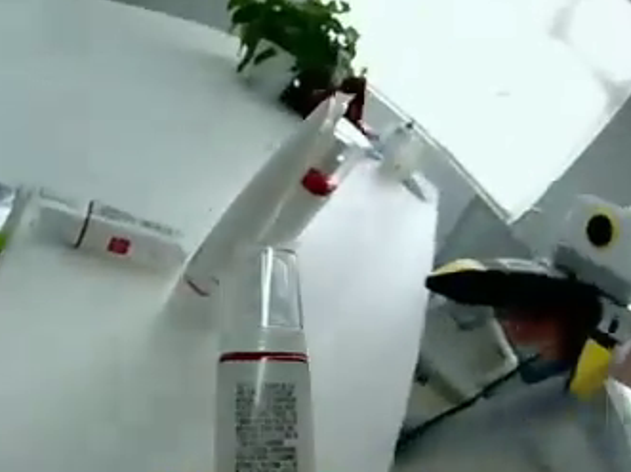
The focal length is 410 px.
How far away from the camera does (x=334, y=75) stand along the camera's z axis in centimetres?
96.0

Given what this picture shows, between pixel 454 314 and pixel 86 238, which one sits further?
pixel 454 314

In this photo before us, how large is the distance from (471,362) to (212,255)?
5.490 feet

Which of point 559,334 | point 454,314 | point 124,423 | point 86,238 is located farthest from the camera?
point 454,314

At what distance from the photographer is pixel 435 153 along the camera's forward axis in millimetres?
2312

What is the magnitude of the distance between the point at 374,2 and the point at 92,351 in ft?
8.434

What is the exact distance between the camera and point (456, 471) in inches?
11.38

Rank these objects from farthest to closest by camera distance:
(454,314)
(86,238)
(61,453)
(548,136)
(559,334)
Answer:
(548,136) → (454,314) → (559,334) → (86,238) → (61,453)

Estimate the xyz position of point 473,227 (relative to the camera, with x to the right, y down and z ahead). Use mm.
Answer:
(668, -54, 1616)

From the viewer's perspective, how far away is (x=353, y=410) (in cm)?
33.1

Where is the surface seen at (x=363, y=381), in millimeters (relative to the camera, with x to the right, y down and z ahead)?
(49, 138, 371)

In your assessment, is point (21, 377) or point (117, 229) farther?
point (117, 229)

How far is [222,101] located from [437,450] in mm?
681

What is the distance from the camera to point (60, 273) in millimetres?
232

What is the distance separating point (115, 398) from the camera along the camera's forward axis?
0.196 metres

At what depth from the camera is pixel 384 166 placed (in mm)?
1313

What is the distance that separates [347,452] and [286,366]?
227 mm

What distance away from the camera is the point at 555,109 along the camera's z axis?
207.7 cm

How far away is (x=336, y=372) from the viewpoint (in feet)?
1.159

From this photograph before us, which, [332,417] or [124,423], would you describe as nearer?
[124,423]

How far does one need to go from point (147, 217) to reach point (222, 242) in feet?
0.424

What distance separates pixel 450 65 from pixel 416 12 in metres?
0.385

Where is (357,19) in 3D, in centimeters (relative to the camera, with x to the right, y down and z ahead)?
(30.5, -135.5, 226.3)
